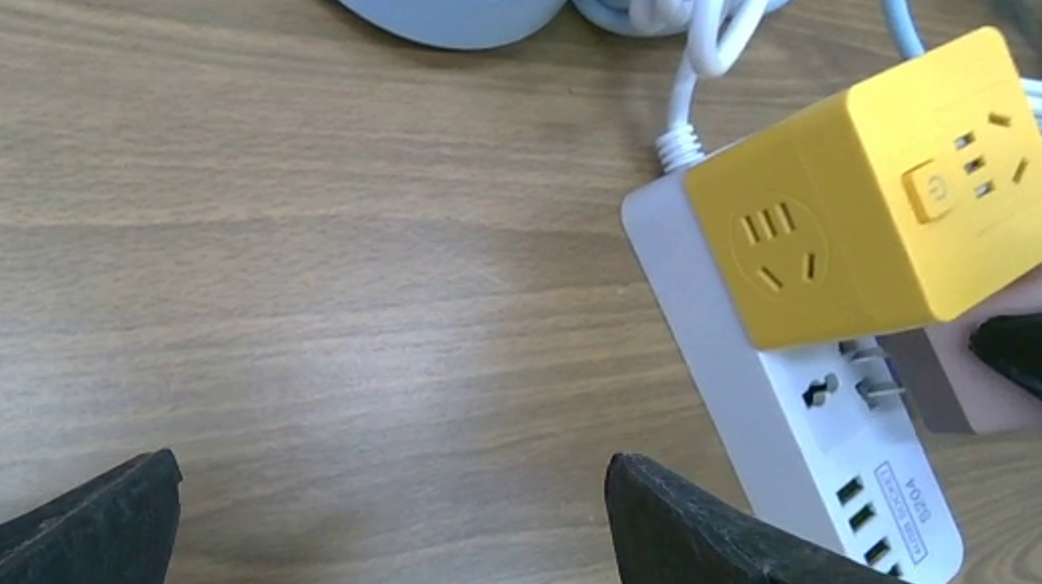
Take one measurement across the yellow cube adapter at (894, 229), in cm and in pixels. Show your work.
True size ≈ 5.6 cm
Edges: (835, 96), (935, 319)
Apparent size = √((935 − 835)² + (319 − 96)²) = 244 px
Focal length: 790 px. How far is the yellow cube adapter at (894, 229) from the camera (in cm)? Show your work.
Depth = focal length × true size / apparent size = 790 × 5.6 / 244 = 18.1 cm
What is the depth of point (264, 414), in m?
0.20
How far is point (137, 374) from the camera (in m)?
0.19
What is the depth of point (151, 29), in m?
0.20
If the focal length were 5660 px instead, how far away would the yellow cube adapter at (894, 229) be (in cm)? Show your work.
Depth = focal length × true size / apparent size = 5660 × 5.6 / 244 = 129.9 cm
